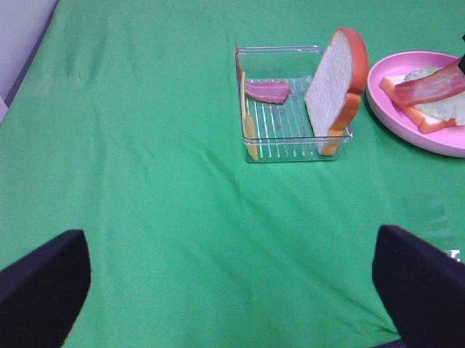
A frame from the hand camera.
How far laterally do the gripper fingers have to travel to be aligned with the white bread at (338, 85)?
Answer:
128 mm right, roughly.
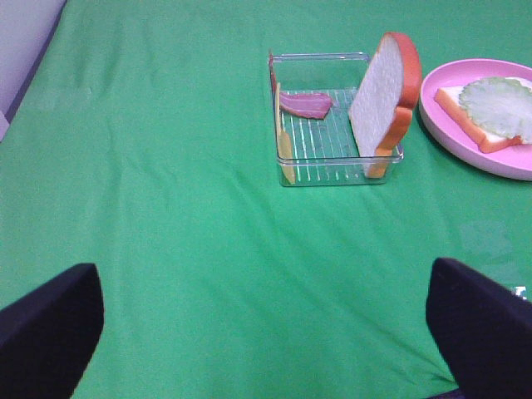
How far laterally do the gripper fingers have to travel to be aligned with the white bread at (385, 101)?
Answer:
128 mm right, roughly.
